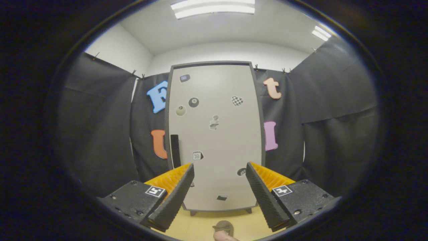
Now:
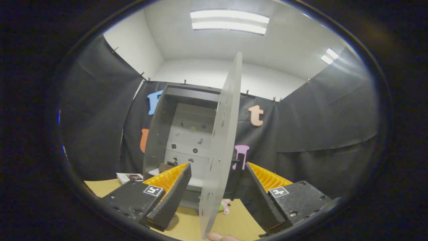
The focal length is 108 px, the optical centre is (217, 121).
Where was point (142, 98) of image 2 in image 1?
[141, 98]
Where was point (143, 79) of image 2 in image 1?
[136, 77]
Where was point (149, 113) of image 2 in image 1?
[155, 111]
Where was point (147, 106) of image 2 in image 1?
[150, 104]
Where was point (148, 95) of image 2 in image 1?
[147, 92]
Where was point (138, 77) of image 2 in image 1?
[130, 77]
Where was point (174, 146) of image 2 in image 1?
hidden
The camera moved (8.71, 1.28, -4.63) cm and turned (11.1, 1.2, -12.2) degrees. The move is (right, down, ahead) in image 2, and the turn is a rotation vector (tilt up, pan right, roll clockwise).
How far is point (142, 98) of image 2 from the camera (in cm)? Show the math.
In image 1: (141, 98)
Lens distortion: too large to triangulate
Depth by eye: about 104.7 cm
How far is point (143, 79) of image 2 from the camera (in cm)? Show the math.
In image 1: (136, 77)
Lens distortion: too large to triangulate
Depth by eye: about 104.2 cm
